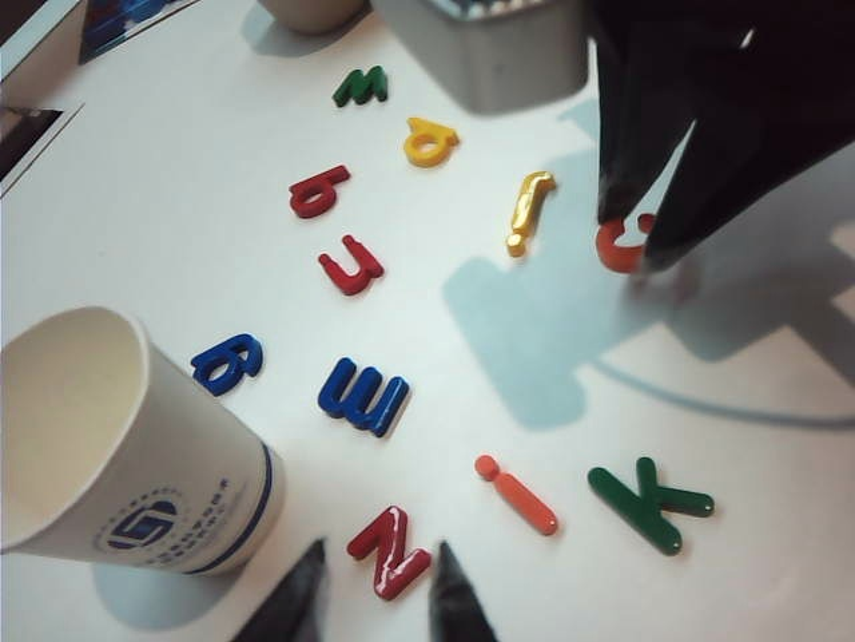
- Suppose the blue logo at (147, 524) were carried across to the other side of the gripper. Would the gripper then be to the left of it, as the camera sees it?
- Yes
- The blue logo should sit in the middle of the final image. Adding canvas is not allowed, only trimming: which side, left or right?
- Right
